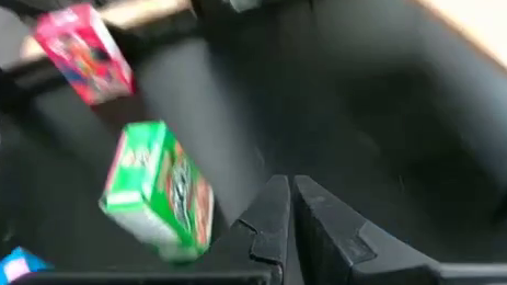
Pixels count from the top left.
In image terms, the vertical direction the blue cereal box @ column 20, row 262 must move to reach the red box @ column 73, row 37 is up.
Sliding the red box @ column 73, row 37 over to the green cereal box @ column 157, row 201 would move it in the image in this vertical direction: down.
Horizontal move in the image needed to bring the green cereal box @ column 157, row 201 to the blue cereal box @ column 20, row 262: left.
For the red box @ column 73, row 37 to get to the green cereal box @ column 157, row 201, it must be dragged across the image to the right.
